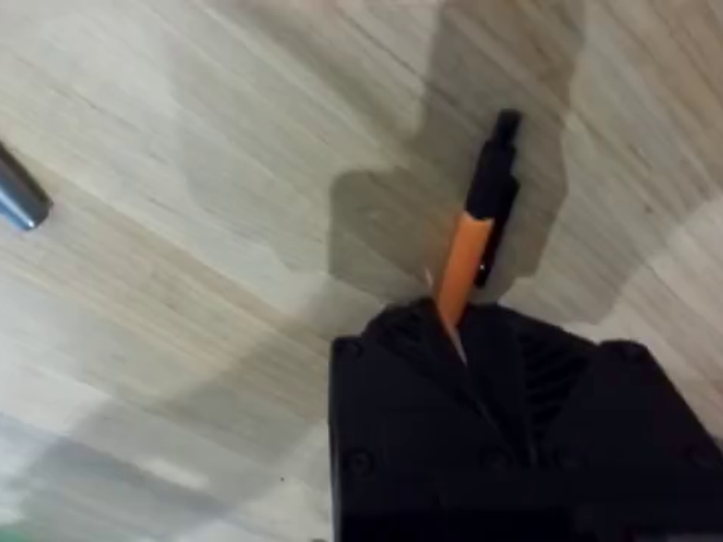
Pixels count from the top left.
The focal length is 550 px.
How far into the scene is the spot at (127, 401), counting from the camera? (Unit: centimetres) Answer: About 23.7 cm.
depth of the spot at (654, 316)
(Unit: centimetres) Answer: About 21.7 cm.
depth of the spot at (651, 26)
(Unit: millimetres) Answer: About 147 mm.
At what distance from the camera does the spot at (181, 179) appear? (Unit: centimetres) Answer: About 16.8 cm.
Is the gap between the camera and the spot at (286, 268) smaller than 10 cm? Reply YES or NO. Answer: NO.
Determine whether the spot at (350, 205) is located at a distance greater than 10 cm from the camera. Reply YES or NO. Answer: YES.
